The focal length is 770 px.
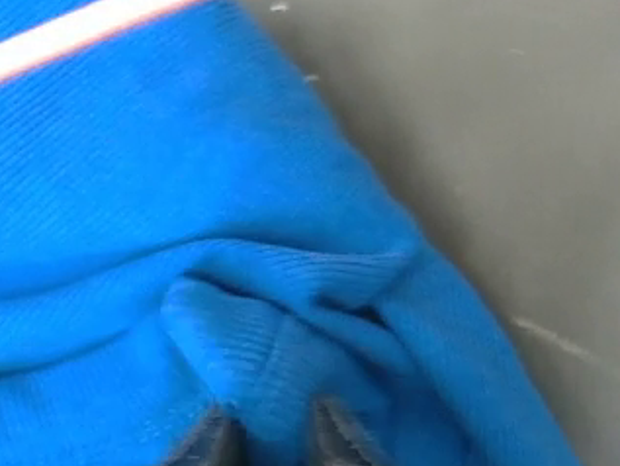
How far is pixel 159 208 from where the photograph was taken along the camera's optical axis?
0.145 meters

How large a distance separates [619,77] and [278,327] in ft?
0.292

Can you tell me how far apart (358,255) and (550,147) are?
52 mm

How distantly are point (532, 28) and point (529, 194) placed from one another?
3.6 cm

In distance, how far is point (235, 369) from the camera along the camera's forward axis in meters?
0.127

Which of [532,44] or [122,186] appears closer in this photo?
[122,186]

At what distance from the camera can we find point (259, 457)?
0.411 feet

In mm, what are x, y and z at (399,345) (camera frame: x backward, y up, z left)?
(-144, -21, -17)

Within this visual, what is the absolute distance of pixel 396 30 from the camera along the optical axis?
0.184m

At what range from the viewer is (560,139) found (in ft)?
0.544

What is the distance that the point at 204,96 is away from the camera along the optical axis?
5.84 inches

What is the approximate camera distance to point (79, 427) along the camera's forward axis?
0.481ft

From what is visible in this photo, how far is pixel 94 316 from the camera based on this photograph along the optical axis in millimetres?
148

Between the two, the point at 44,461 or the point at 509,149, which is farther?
the point at 509,149

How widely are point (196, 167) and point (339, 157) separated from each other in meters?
0.028

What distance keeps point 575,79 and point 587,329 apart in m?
0.053

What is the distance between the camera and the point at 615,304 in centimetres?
15.7

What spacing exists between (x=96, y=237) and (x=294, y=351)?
0.044m

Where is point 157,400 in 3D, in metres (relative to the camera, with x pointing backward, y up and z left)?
(-0.147, -0.033, 0.030)

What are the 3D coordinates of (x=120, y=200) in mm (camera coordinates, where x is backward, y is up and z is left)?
(-144, 6, 36)

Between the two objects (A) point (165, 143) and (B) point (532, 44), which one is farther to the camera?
(B) point (532, 44)
